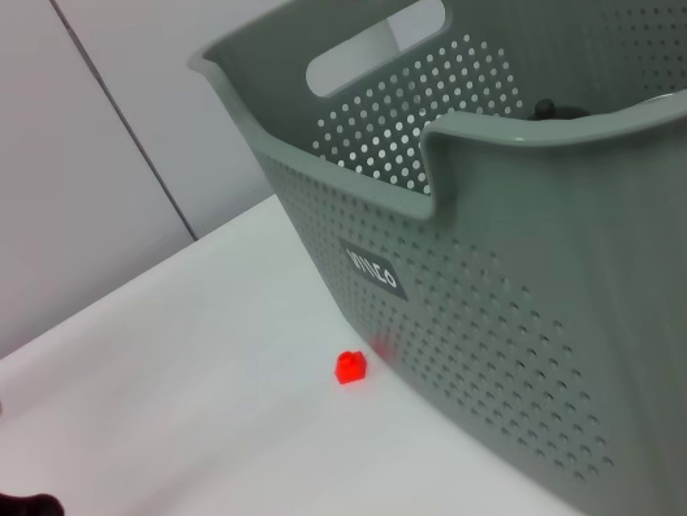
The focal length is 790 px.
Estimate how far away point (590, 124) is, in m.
0.177
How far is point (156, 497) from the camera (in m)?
0.430
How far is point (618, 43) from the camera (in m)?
0.510
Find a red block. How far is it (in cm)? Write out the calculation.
Location: (349, 368)
Endpoints: (351, 351), (351, 383)
Apparent size = 383 - 351 = 32 px
Actual size: about 1.9 cm
Distance from the camera = focal length * actual size / apparent size = 790 * 1.9 / 32 = 46.9 cm
